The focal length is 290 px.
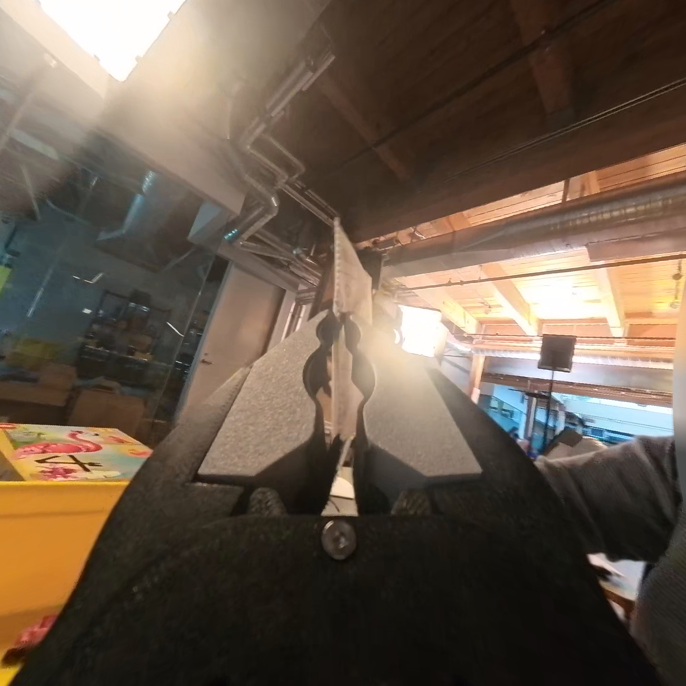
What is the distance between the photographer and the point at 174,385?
13.056ft

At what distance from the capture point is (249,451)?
0.226 ft

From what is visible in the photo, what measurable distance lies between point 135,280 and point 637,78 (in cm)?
529.7

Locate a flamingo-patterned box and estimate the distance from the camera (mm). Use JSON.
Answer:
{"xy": [74, 453], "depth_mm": 414}

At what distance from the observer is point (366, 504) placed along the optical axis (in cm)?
14.1

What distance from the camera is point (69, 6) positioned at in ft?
1.95

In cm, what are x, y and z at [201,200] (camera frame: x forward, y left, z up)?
(378.9, 186.5, 187.0)

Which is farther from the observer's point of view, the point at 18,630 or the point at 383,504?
the point at 18,630

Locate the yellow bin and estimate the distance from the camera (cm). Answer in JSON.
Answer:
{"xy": [48, 519], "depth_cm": 25.5}

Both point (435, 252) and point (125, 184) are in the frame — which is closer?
point (435, 252)

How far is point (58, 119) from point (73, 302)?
199.9cm

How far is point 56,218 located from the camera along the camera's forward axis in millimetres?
3761

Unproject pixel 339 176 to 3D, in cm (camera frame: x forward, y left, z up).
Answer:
(318.3, 4.1, 183.9)

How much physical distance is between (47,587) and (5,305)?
4.88m

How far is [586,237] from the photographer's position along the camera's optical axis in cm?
227.0

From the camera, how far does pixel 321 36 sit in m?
1.84

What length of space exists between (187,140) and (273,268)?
2.09m

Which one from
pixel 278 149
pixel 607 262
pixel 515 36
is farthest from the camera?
pixel 607 262

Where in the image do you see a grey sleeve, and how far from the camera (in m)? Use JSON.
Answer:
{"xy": [624, 493], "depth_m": 0.335}

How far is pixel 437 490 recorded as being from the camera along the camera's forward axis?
62 mm
